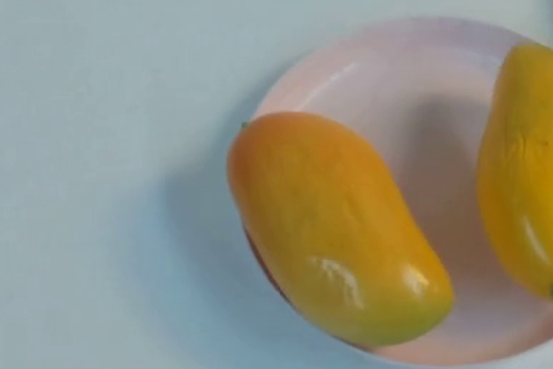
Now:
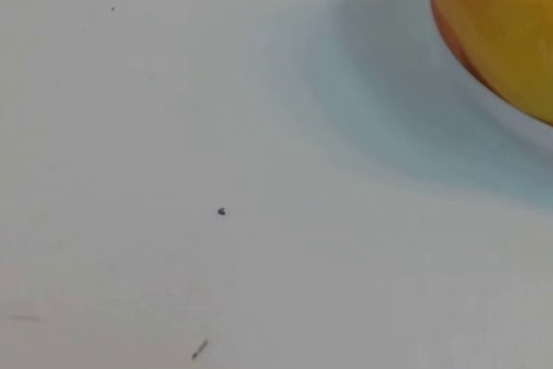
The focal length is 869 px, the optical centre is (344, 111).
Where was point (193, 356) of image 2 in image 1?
out of view
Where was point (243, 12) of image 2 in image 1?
[79, 208]
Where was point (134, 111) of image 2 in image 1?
[3, 340]
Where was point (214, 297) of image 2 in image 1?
out of view
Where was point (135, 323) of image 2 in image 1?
out of view
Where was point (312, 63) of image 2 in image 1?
[148, 262]
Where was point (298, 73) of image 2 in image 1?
[138, 276]
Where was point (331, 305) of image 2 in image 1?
out of view
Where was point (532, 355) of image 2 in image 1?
out of view
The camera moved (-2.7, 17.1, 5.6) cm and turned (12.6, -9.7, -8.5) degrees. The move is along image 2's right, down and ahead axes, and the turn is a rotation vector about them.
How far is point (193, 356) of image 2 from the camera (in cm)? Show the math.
In image 1: out of view, so can't triangulate
Estimated depth ≈ 24.9 cm
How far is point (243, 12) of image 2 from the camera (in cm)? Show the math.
In image 1: (79, 208)
Lens distortion: small
Corrected for the turn = (79, 208) rotated by (-12.6, 9.7, 8.5) degrees = (200, 371)
Parallax in y = 371 − 12 = 359 px
Pixels from centre = 371 − 111 = 260 px
Depth = (focal length × move down − pixels from centre × move ahead) ÷ parallax = (869 × 17.1 − 260 × 5.6) ÷ 359 = (14859.9 − 1456) ÷ 359 = 13403.9 ÷ 359 = 37.3 cm
